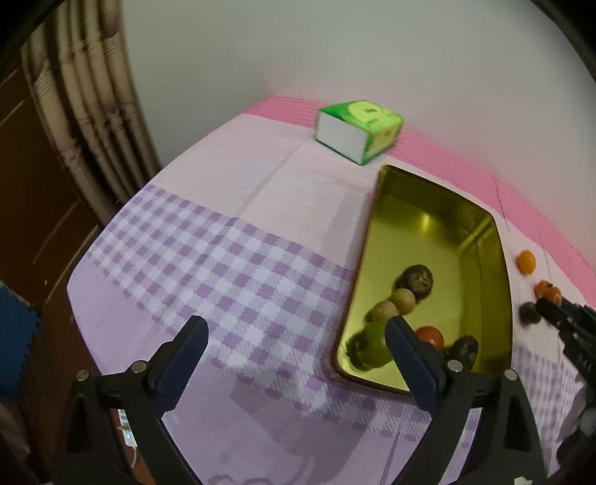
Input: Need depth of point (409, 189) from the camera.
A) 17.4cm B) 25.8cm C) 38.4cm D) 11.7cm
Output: B)
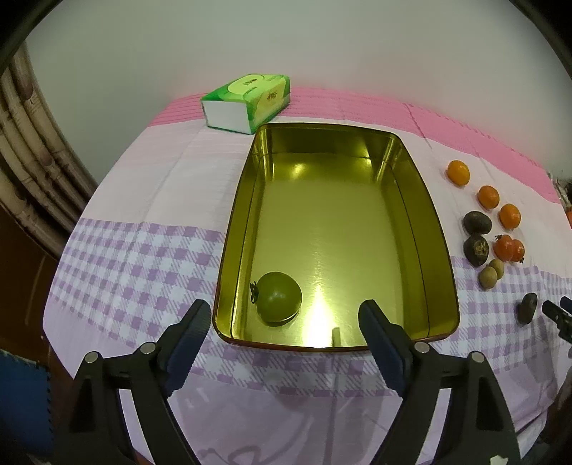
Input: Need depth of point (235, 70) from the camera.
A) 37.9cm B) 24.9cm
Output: A)
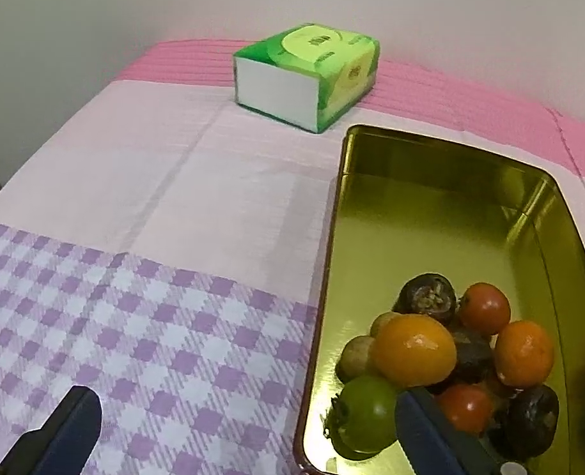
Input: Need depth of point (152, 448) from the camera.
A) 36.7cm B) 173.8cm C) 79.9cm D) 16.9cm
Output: D)
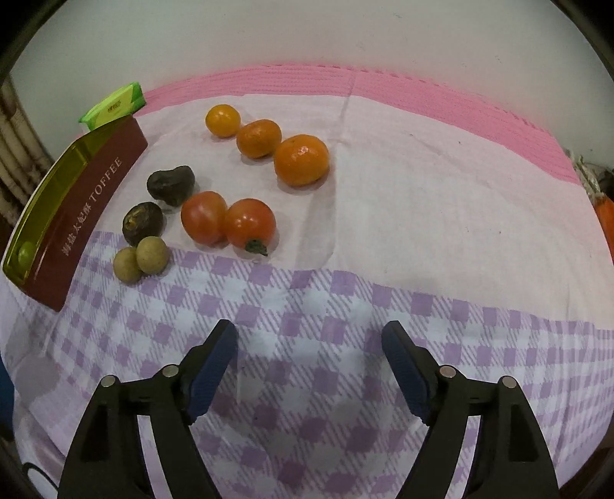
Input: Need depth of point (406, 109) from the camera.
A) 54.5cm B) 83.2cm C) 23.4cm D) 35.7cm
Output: C)
